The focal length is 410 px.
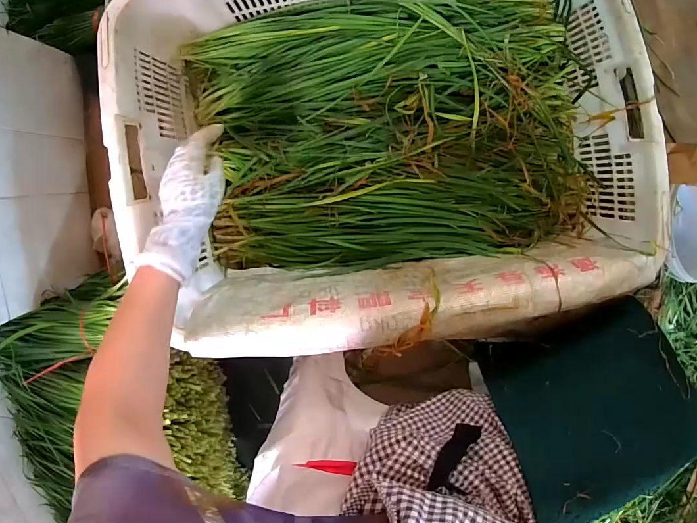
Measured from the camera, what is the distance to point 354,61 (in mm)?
545

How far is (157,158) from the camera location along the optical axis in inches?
19.35

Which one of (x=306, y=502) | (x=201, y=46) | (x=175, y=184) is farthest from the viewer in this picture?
(x=201, y=46)

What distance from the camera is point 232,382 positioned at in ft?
2.902

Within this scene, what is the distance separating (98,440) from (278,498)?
19.2 centimetres

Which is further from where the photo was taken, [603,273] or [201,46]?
[201,46]

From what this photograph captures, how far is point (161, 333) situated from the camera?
36.0cm

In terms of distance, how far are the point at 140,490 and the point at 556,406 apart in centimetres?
43.6

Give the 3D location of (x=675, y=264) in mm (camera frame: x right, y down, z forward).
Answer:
(647, -10, 604)

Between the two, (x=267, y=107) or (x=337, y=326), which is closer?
(x=337, y=326)

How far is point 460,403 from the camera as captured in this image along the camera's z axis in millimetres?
488

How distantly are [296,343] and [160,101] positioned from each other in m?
0.393

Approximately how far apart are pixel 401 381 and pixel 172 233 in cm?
56.1

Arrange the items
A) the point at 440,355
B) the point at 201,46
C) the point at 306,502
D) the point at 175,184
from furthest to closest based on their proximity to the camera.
1. the point at 440,355
2. the point at 201,46
3. the point at 175,184
4. the point at 306,502

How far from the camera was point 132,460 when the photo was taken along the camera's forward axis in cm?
22.1

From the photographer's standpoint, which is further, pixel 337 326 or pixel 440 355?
pixel 440 355

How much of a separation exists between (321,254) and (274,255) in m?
0.075

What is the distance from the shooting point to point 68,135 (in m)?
0.671

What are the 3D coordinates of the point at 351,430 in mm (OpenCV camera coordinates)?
(6, 220, 497)

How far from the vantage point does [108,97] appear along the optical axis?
38.7cm

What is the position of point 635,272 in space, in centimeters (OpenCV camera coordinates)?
(35.8, 0.5, 41.2)

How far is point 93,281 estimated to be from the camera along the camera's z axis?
0.625 meters

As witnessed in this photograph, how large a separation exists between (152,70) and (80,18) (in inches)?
17.65
